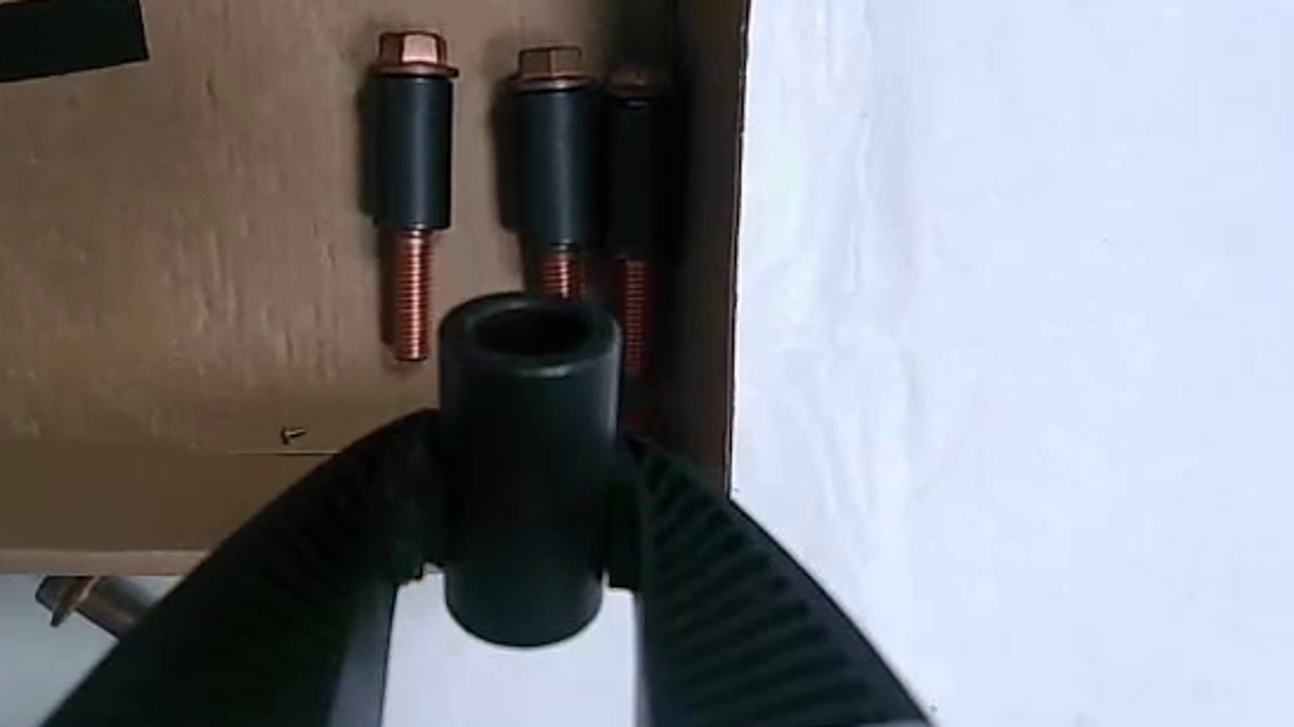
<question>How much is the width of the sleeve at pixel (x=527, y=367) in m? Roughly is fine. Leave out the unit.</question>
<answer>0.02</answer>
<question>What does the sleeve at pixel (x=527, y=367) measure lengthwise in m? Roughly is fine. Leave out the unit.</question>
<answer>0.04</answer>
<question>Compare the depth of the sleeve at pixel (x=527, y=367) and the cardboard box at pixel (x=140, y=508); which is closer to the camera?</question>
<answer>sleeve</answer>
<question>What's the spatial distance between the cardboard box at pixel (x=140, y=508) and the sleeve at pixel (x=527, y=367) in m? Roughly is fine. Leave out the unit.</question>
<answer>0.13</answer>
